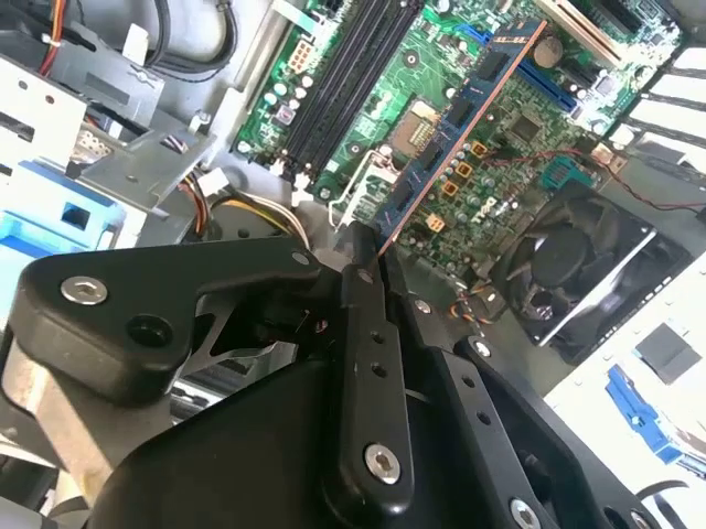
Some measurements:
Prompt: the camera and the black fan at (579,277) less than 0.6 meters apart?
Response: yes

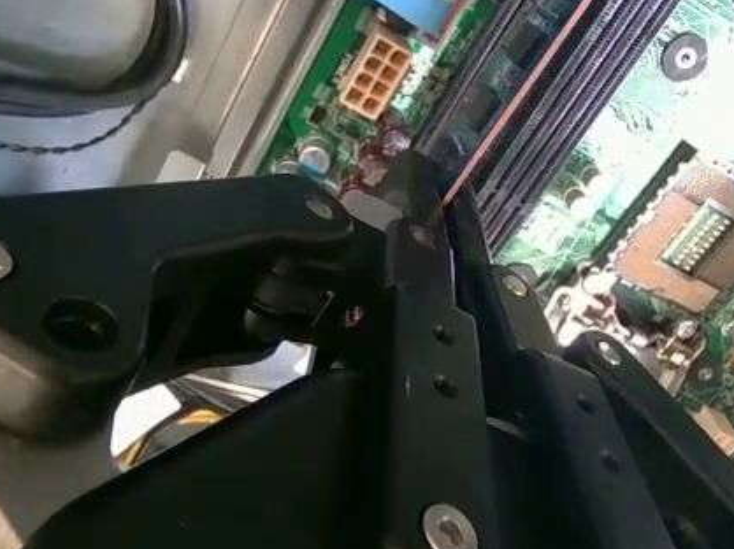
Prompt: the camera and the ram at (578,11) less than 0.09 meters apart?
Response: no

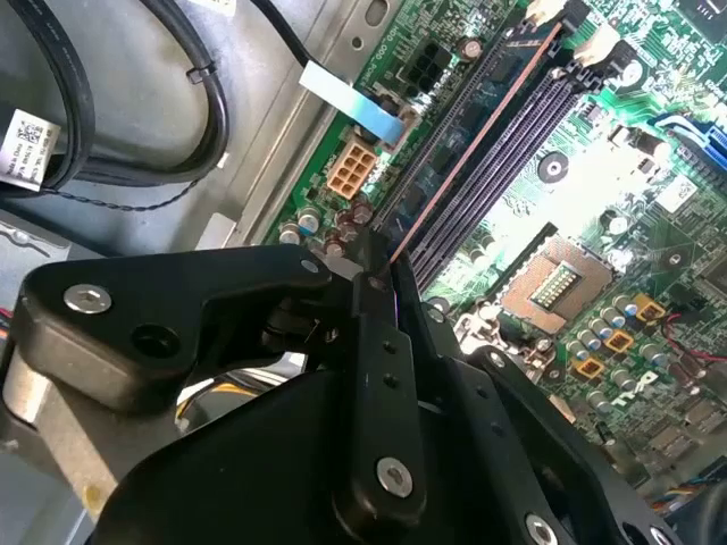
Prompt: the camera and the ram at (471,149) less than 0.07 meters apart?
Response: no

